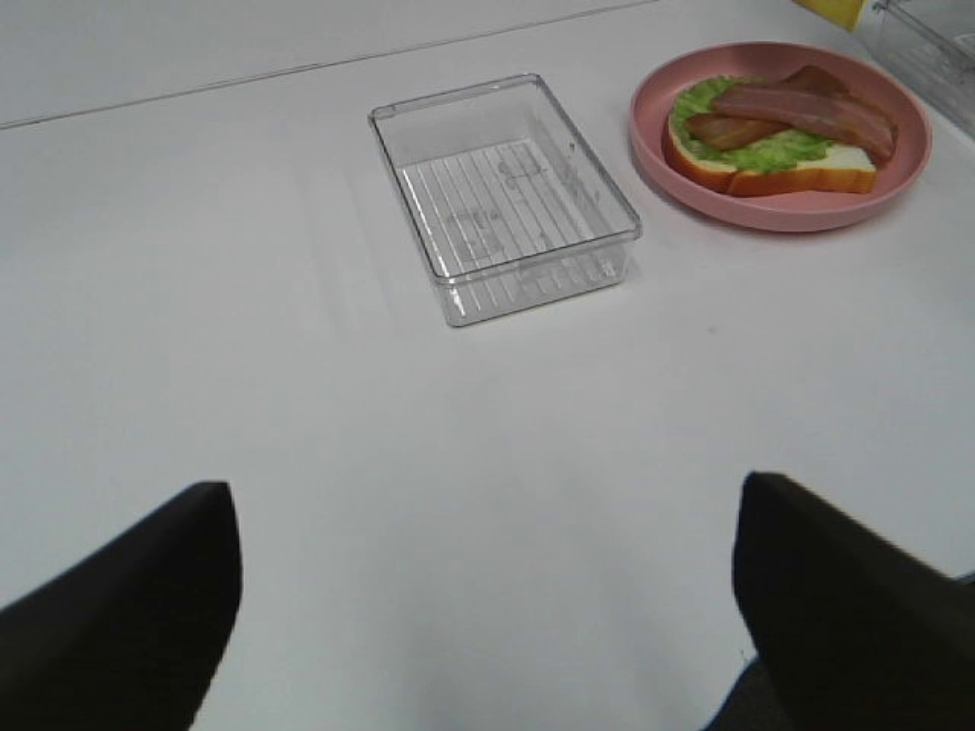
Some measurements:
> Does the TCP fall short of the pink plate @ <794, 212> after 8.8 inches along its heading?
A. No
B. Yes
B
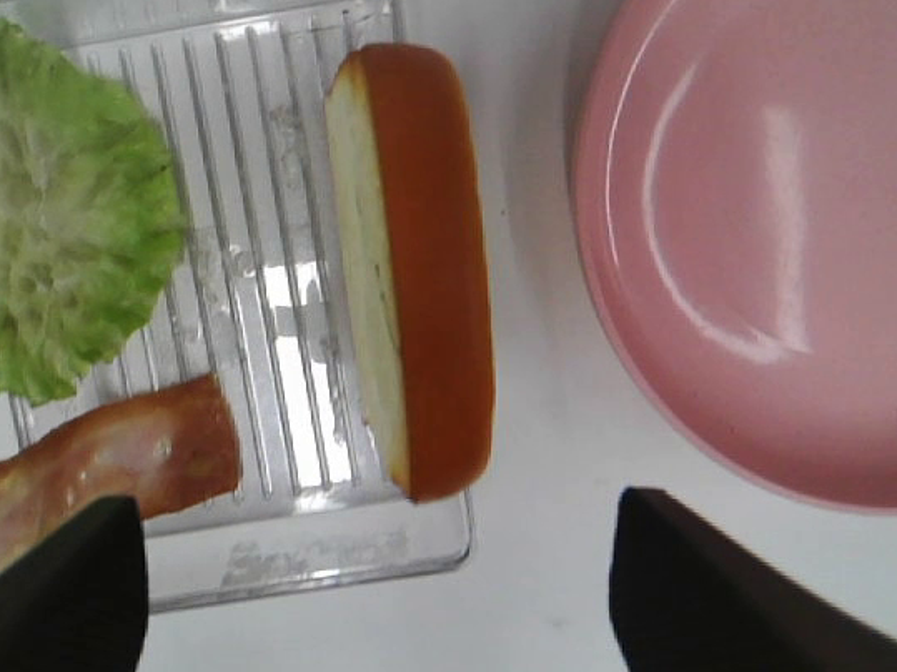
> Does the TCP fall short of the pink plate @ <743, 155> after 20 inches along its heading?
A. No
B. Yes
A
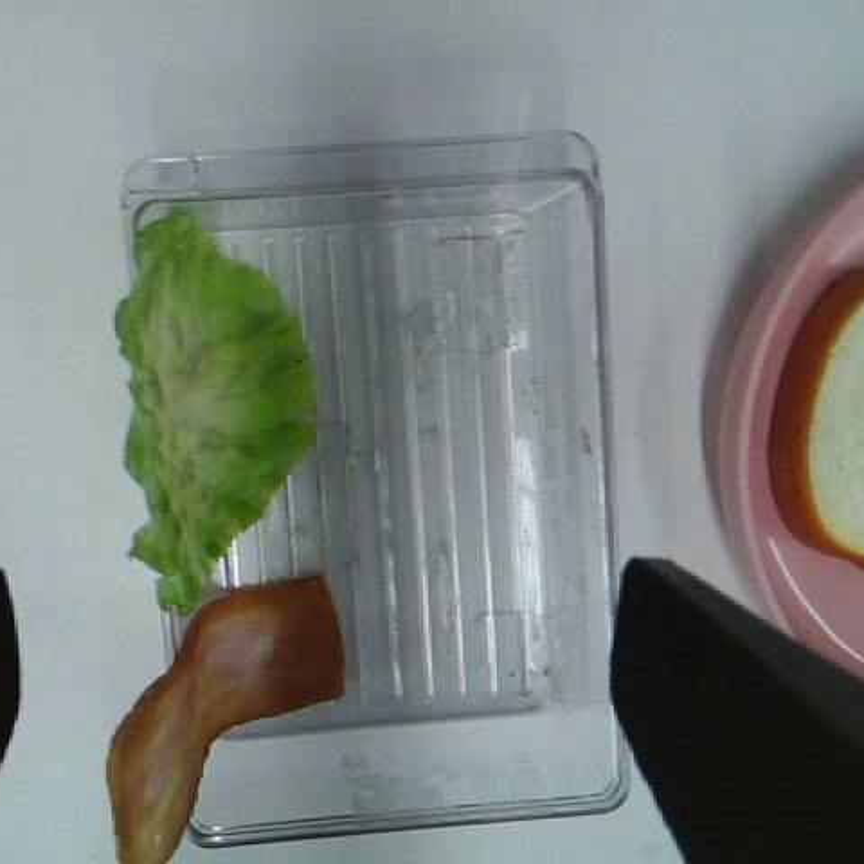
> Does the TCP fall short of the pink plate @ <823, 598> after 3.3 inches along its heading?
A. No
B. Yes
B
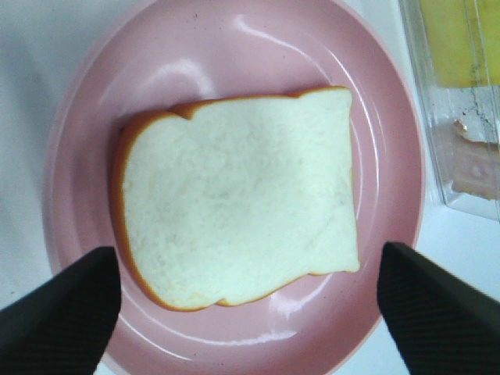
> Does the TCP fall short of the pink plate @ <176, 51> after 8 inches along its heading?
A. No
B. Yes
A
